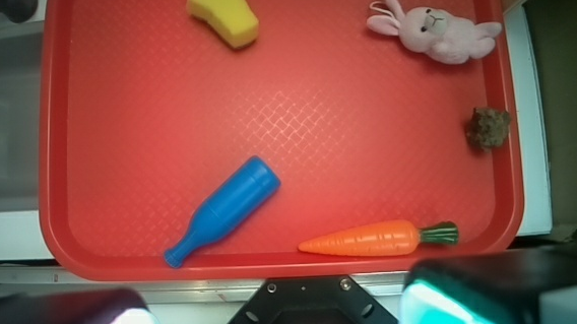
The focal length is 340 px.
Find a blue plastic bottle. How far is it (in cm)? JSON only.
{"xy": [223, 208], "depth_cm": 26.0}
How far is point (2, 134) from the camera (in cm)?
29.7
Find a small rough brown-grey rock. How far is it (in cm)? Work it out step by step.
Pixel: (490, 127)
Edges: (483, 151), (490, 107)
Span in the image = sqrt((490 - 483)^2 + (151 - 107)^2) = 45 px
Actual span ≈ 3.8 cm
Depth = focal length * actual span / span in the image = 340 * 3.8 / 45 = 28.7 cm
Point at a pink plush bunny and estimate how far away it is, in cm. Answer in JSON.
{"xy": [437, 33], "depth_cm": 27.6}
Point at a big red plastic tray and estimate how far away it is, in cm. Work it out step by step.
Pixel: (128, 145)
Edges: (41, 111), (515, 111)
Span in the image = 515 - 41 = 474 px
Actual span ≈ 41.0 cm
Depth = focal length * actual span / span in the image = 340 * 41.0 / 474 = 29.4 cm
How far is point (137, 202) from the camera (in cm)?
28.6
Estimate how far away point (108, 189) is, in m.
0.29
